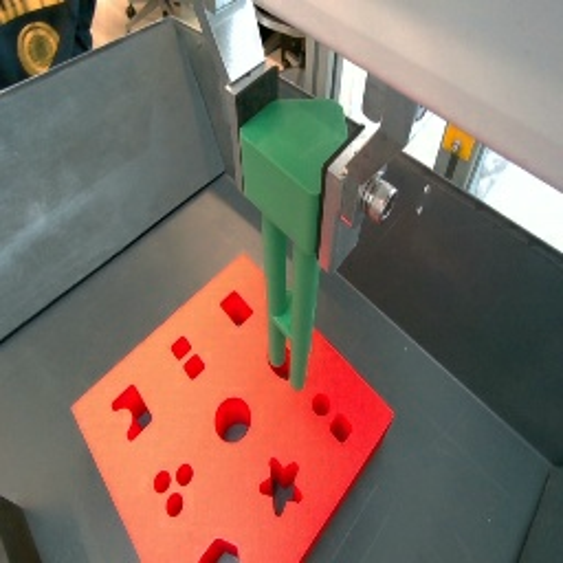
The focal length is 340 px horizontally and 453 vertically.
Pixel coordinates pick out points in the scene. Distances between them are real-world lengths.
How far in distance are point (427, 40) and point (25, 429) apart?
46.8 cm

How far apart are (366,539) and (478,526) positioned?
11.0 cm

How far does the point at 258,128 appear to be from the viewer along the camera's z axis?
131 mm

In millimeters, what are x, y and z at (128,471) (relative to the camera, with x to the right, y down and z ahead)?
(-133, 130, 309)

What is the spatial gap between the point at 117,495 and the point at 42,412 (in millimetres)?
158

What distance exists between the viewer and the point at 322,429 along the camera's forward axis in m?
0.326

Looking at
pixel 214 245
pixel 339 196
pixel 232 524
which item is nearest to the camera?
pixel 339 196

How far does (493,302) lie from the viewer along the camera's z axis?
1.074ft

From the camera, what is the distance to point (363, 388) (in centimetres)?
34.6

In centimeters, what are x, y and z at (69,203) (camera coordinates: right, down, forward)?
(-28.8, -8.2, 47.6)

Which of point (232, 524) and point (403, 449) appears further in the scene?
point (403, 449)

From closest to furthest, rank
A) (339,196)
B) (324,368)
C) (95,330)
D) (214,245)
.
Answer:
1. (339,196)
2. (324,368)
3. (95,330)
4. (214,245)

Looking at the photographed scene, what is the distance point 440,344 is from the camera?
1.308 ft

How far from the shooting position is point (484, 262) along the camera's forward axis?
0.316m

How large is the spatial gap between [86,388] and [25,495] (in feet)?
0.311

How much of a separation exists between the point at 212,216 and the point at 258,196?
416 millimetres

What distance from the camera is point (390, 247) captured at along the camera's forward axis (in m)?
0.393

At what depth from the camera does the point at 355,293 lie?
0.466 metres

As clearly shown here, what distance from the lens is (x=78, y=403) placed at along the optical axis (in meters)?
0.342

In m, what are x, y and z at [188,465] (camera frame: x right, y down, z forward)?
(-0.080, 0.127, 0.314)

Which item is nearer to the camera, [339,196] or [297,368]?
[339,196]

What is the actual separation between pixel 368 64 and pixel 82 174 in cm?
51.0

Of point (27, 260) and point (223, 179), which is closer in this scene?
point (27, 260)
